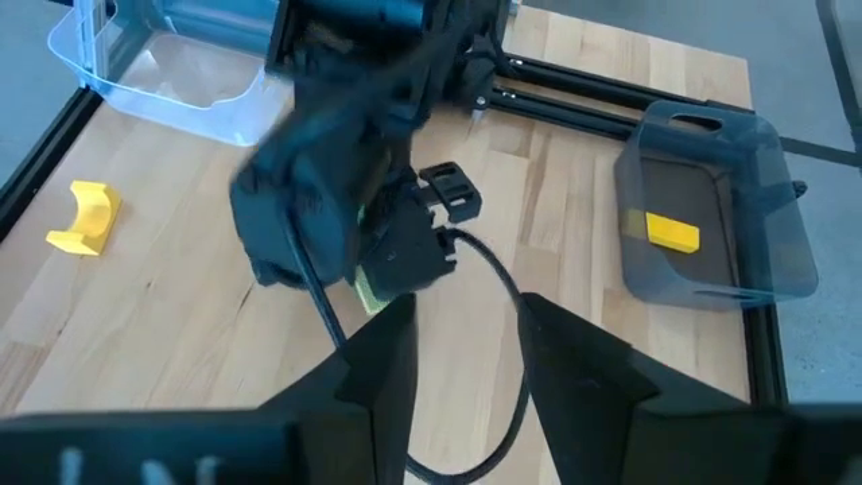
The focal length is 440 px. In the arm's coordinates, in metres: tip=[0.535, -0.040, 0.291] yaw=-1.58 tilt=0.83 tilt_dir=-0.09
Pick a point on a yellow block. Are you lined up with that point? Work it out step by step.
Yellow block: pixel (82, 240)
Where the gripper would land if lowered straight down: (413, 418)
Offset right in the image ≈ -0.301 m
Offset up in the image ≈ 0.141 m
Image right, in the arm's axes = (cos(yaw), sin(yaw)) = (cos(-1.58), sin(-1.58)) = (-0.009, -1.000)
Image up, in the arm's axes = (-sin(yaw), cos(yaw)) = (1.000, -0.009)
Move = offset right × image right + offset up × image up = -0.301 × (-0.009, -1.000) + 0.141 × (1.000, -0.009) = (0.144, 0.300) m
New position = tip + move = (0.535, -0.040) + (0.144, 0.300) = (0.679, 0.260) m
Distance to move = √(0.144² + 0.300²) = 0.333 m
Lined up (within 0.02 m)? 0.333 ≥ 0.02, so no
